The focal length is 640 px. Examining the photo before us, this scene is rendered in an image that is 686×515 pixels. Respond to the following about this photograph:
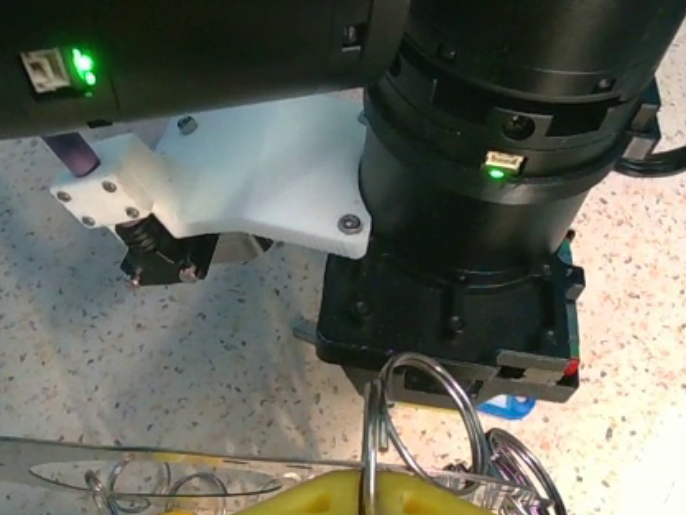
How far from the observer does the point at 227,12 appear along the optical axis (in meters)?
0.080

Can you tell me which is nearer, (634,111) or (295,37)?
(295,37)

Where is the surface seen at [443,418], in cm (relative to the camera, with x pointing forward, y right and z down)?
(25.2, 4.0, 6.4)

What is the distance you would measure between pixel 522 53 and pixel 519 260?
0.059 metres

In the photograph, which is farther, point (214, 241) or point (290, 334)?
point (290, 334)

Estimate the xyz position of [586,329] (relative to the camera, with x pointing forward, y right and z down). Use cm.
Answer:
(27.1, 10.5, 3.1)

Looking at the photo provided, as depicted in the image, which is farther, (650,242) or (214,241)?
(650,242)

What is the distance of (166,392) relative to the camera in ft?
0.827

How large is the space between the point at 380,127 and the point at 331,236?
0.102 feet

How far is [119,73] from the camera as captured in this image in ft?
0.270

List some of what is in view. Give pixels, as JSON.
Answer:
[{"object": "keyring", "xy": [412, 384]}]

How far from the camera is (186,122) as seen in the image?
0.179m

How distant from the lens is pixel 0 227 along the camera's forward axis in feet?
0.919

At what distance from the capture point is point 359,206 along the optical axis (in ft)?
0.527

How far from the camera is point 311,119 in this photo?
17.5cm

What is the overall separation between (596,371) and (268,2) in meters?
0.230

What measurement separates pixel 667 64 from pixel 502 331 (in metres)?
0.261

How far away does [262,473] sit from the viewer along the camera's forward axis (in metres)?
0.240
